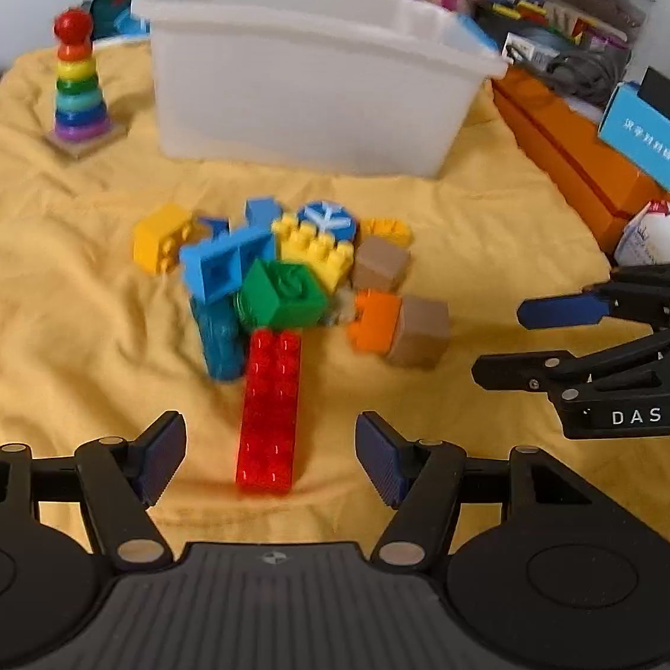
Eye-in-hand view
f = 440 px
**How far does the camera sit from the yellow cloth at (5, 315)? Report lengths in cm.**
Approx. 21.6 cm

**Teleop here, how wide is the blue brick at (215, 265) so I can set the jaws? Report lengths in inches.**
Approx. 1.1 in

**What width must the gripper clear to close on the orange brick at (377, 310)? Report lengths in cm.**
Approx. 2.1 cm

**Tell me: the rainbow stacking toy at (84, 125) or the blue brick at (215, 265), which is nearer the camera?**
The blue brick

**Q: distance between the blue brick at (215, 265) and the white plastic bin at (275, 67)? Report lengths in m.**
Approx. 0.156 m

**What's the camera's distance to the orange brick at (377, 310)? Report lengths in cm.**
Approx. 22.5 cm

